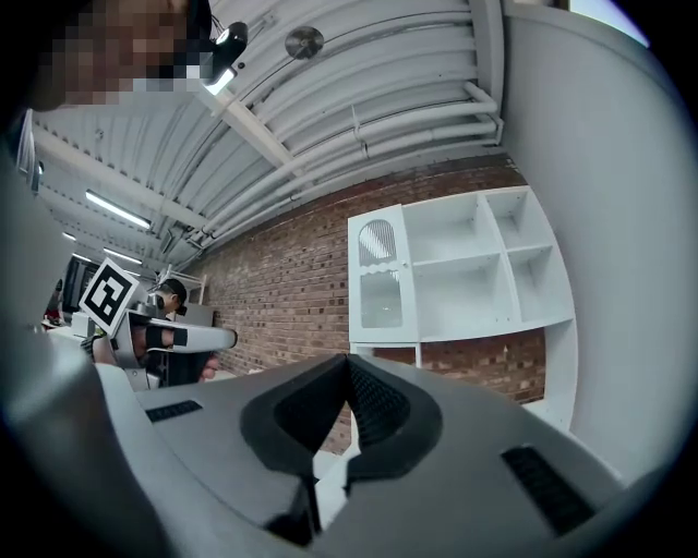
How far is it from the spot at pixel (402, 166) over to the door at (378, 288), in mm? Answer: 1107
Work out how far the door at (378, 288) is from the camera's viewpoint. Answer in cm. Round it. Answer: 71
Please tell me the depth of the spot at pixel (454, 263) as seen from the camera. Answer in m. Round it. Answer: 0.64
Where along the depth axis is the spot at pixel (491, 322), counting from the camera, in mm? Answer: 652
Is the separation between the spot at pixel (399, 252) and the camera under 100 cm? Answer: yes
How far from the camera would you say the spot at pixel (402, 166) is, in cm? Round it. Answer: 117
